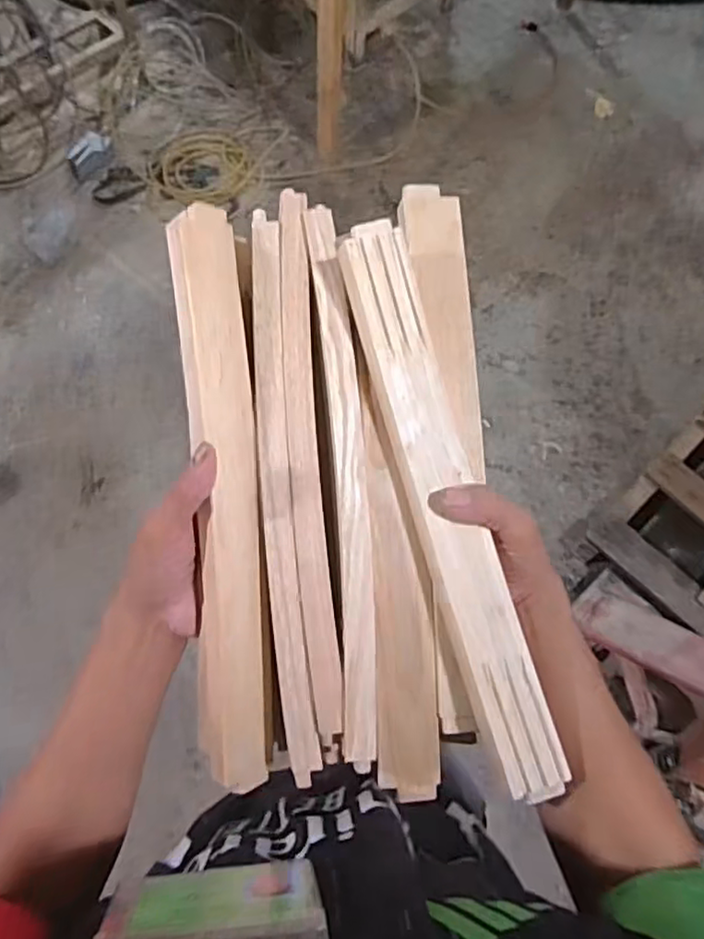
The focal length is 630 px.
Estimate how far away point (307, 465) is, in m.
0.452
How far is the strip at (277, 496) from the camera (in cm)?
45.4
